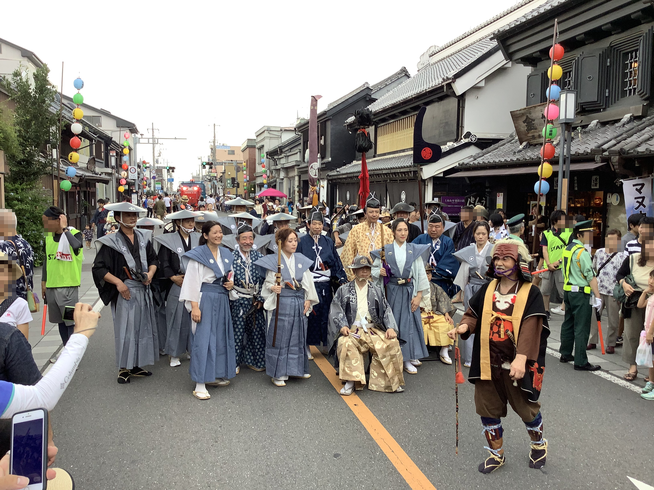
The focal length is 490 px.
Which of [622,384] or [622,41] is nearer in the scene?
[622,384]

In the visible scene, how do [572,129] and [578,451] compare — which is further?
[572,129]

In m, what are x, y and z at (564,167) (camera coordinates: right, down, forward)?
(4.78, -1.56, 9.88)

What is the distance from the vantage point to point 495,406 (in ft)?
12.3

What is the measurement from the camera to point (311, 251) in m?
6.81

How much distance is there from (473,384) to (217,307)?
3074 mm

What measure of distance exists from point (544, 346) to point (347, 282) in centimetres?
262

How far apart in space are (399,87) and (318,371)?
73.1 ft

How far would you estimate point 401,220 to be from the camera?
6.21 meters

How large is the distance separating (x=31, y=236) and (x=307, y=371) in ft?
37.7

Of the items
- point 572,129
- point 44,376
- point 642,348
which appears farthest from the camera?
point 572,129

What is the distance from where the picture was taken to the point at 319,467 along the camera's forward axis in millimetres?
3770

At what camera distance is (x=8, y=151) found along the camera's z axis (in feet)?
41.8

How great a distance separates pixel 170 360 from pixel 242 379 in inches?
47.2

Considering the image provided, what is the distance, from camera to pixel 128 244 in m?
5.80

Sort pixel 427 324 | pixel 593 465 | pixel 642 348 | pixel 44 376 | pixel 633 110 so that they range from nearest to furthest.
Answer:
pixel 44 376, pixel 593 465, pixel 642 348, pixel 427 324, pixel 633 110

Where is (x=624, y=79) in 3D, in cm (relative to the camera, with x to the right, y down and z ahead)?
(663, -370, 1097)

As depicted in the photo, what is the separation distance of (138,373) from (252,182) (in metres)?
54.9

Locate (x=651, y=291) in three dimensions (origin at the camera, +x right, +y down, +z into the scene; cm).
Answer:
(349, 50, 529)

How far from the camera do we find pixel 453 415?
4766mm

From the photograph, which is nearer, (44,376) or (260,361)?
(44,376)

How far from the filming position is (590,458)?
3.91m

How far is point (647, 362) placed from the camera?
5.17m
